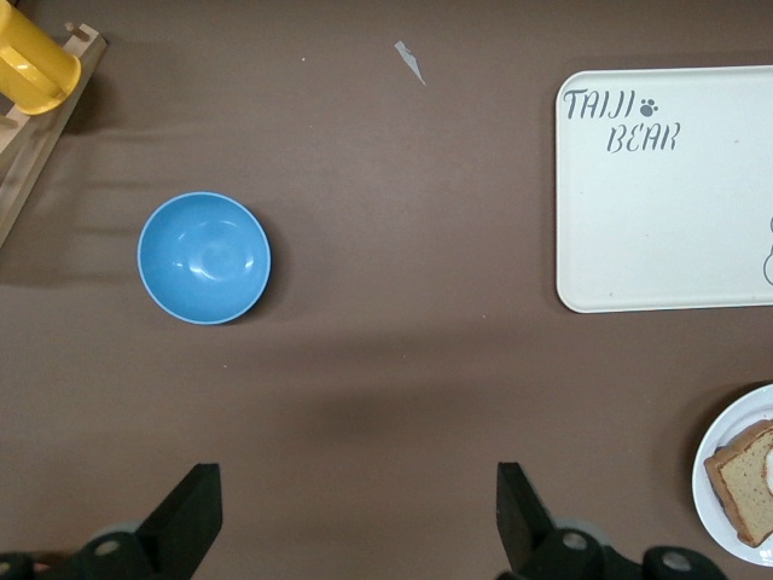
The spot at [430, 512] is 0.0 centimetres above the table.
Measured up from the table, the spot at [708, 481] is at 2.0 centimetres.
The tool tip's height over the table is 37.0 centimetres.
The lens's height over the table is 52.7 centimetres.
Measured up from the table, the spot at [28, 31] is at 9.8 centimetres.
